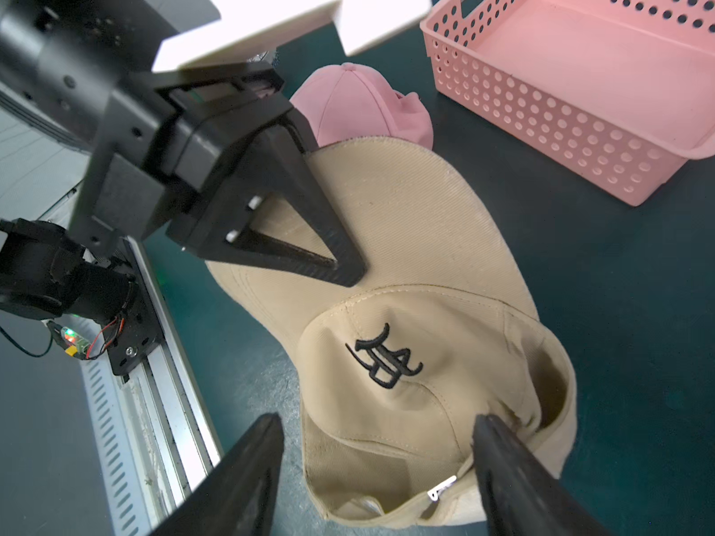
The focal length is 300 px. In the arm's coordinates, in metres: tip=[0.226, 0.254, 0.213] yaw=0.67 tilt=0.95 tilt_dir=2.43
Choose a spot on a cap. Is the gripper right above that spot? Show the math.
Cap: at (420, 232)
Where the gripper would land: (415, 427)
Offset right in the picture: about 0.017 m
Offset up in the picture: about 0.082 m
Picture right, in the arm's axes = (cos(yaw), sin(yaw)) = (cos(0.67), sin(0.67)) = (0.784, 0.621)
Picture up, in the arm's axes = (-sin(yaw), cos(yaw)) = (-0.621, 0.784)
Move = offset right * picture right + offset up * picture up = 0.017 * (0.784, 0.621) + 0.082 * (-0.621, 0.784) = (-0.038, 0.075) m
Goal = tip + move = (0.226, 0.254) + (-0.038, 0.075) = (0.188, 0.329) m
Distance to move = sqrt((-0.038)^2 + 0.075^2) = 0.084 m
Lined up (within 0.02 m)? 0.084 >= 0.02, so no
